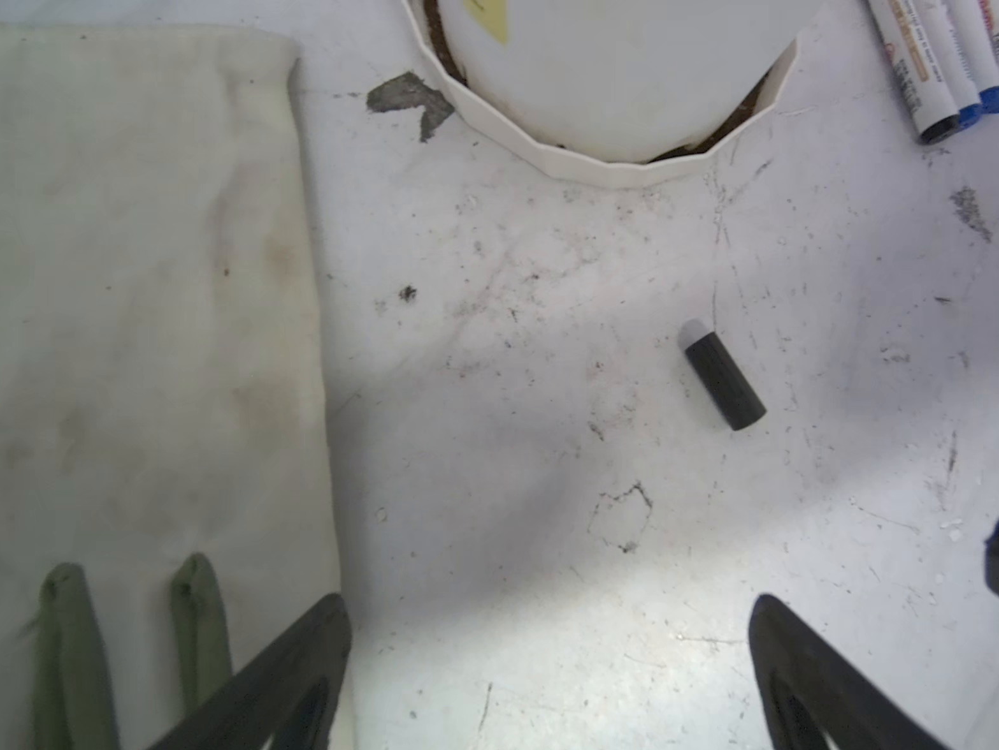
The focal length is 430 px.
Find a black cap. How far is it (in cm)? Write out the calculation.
Pixel: (724, 381)
Opposite edges: (698, 340), (751, 423)
Size in pixels = sqrt((751 - 698)^2 + (423 - 340)^2) = 98 px
Actual size: about 3.4 cm
Depth = focal length * actual size / size in pixels = 430 * 3.4 / 98 = 14.9 cm
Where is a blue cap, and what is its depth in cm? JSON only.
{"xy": [992, 97], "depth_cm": 20.0}
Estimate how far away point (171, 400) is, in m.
0.125
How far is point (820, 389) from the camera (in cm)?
17.6
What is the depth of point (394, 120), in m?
0.166
